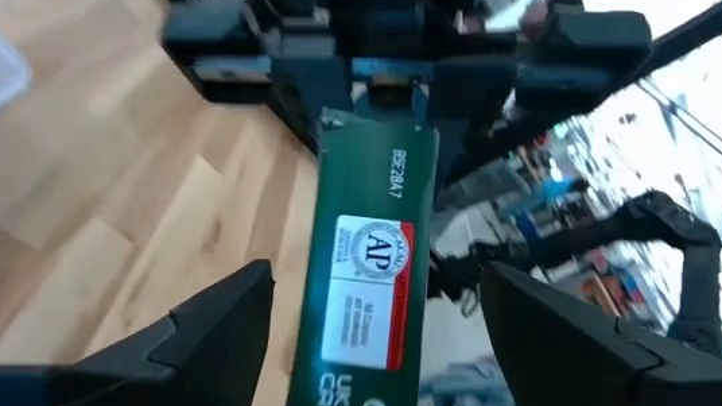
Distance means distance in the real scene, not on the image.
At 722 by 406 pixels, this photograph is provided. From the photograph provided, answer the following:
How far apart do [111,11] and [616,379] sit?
52.0cm

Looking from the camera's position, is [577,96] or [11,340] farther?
[11,340]

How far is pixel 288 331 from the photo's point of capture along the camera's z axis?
1.397ft

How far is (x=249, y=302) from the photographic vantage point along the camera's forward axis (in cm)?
8.4

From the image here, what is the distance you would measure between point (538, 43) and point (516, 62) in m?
0.011

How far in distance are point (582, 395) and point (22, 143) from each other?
0.352 meters

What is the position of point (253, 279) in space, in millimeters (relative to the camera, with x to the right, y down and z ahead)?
(-22, 16, 89)

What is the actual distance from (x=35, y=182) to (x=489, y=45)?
295 millimetres

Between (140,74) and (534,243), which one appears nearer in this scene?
(140,74)

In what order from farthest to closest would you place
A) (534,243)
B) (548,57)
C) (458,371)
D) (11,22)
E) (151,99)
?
(458,371) > (534,243) > (151,99) > (11,22) > (548,57)

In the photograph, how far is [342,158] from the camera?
108 millimetres

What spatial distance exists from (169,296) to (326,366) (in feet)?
0.906

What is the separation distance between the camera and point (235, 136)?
1.679ft

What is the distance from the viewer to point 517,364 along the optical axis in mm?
89

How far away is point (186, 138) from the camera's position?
1.432 feet

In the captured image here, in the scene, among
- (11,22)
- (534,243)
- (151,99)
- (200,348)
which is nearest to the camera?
(200,348)

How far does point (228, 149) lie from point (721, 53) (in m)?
4.111

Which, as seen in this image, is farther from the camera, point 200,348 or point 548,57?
point 548,57

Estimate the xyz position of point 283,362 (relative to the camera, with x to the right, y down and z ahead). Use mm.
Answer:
(-72, 147, 398)

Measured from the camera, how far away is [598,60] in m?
0.167

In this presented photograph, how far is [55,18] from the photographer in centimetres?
36.7

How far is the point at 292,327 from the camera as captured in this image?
1.417ft

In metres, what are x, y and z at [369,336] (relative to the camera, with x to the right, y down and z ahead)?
(0.002, 0.030, 0.096)
